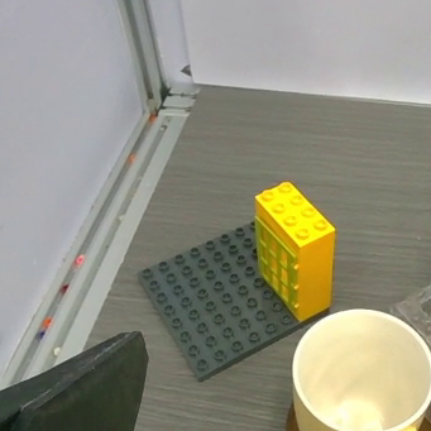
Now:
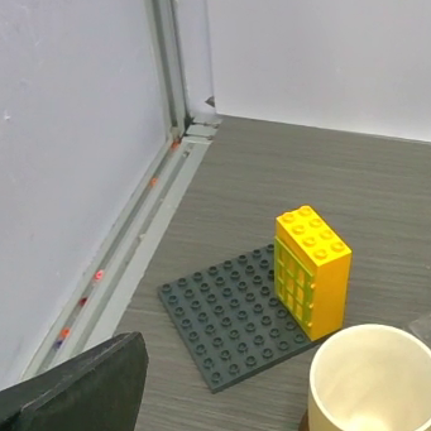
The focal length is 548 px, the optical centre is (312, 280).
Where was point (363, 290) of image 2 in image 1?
[351, 265]
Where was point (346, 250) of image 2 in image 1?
[330, 228]
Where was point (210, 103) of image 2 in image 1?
[186, 71]
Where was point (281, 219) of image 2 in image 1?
[260, 198]
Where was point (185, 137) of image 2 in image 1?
[162, 109]
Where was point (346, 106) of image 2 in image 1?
[329, 69]
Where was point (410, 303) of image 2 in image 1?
[400, 277]
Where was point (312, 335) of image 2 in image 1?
[300, 316]
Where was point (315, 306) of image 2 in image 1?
[300, 287]
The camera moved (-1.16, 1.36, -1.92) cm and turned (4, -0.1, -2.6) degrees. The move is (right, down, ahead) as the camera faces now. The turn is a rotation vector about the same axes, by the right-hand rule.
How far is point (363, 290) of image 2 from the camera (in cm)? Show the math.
Match in image 1: (351, 265)
Lens distortion: small
Without the rotation = (351, 265) rotated by (-4, 0.1, 2.6) degrees = (352, 305)
Parallax in y = 305 - 290 = 15 px
Pixels from centre = 305 - 280 = 25 px
Depth = (focal length · move down - pixels from centre · move ahead) / parallax = (548 · 1.36 - 25 · (-1.92)) / 15 = (745.28 - (-48)) / 15 = 793.28 / 15 = 52.9 cm
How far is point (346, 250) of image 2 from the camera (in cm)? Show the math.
Match in image 1: (330, 228)
Lens distortion: small
Without the rotation = (330, 228) rotated by (-4, 0.1, 2.6) degrees = (332, 267)
Parallax in y = 267 - 250 = 17 px
Pixels from centre = 267 - 280 = -13 px
Depth = (focal length · move down - pixels from centre · move ahead) / parallax = (548 · 1.36 - (-13) · (-1.92)) / 17 = (745.28 - 24.96) / 17 = 720.32 / 17 = 42.4 cm
